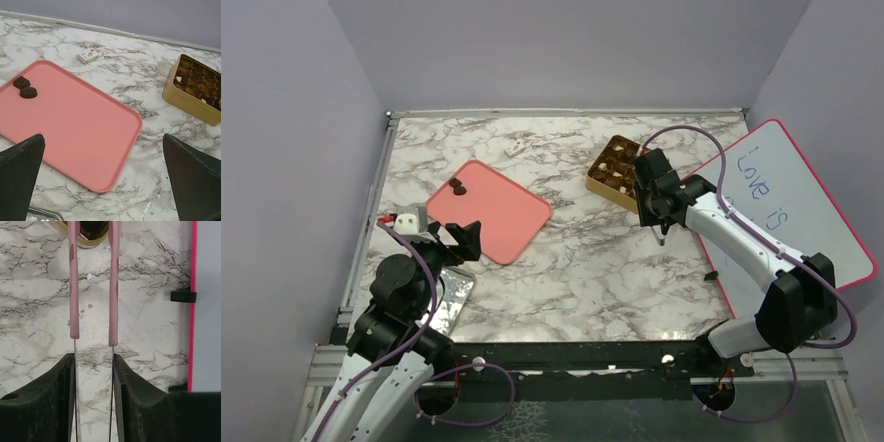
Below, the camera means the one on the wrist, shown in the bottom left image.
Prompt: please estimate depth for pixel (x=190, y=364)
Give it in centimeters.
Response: 28.7 cm

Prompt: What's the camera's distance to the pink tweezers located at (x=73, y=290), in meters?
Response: 0.142 m

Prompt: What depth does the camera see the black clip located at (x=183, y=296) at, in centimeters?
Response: 25.1 cm

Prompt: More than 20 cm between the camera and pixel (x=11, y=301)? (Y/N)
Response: Y

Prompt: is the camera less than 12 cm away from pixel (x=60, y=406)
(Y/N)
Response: Y

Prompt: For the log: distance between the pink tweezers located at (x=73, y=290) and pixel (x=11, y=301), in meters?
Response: 0.135 m

